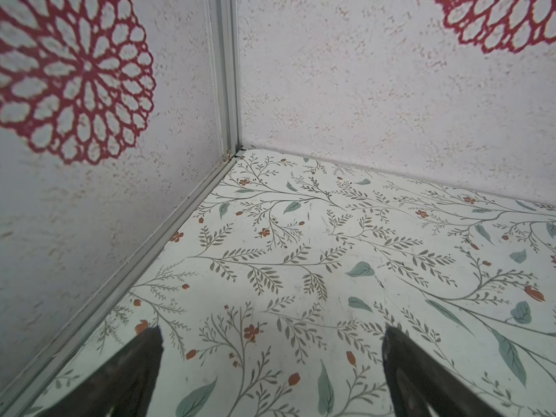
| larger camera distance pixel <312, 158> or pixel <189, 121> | pixel <312, 158> |
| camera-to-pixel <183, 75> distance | 0.336 metres |
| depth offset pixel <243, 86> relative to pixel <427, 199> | 0.085 metres |
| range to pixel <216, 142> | 0.442 metres |
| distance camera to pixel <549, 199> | 0.347 metres |
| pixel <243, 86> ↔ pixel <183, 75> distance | 0.117 metres |
